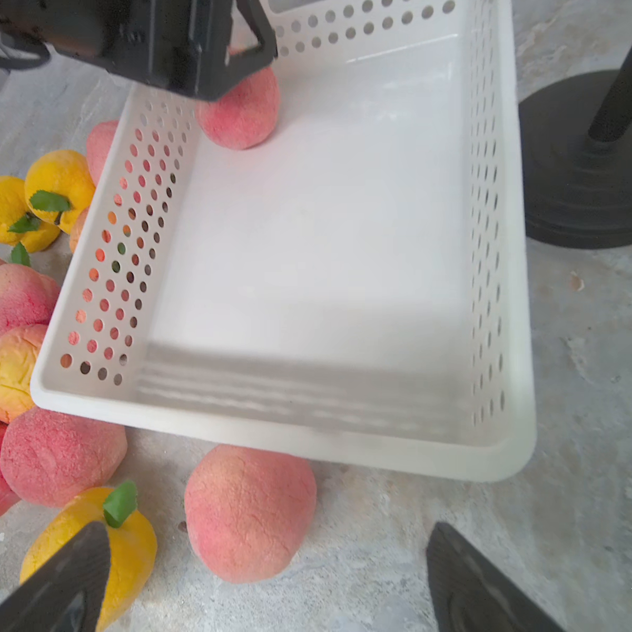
Which way should I push the lone pink peach at x=247, y=514 to get it farther from the yellow leafed peach at x=132, y=551: left or right, from the camera's view?
=> right
Between the yellow leafed peach at x=132, y=551 and the lone pink peach at x=247, y=514, which has the larger pixel column number, counting from the image's left edge: the yellow leafed peach at x=132, y=551 or the lone pink peach at x=247, y=514?
=> the lone pink peach
To get the black round-based stand at x=629, y=164 more centred, should the arm rotate the camera a bit left?
=> no
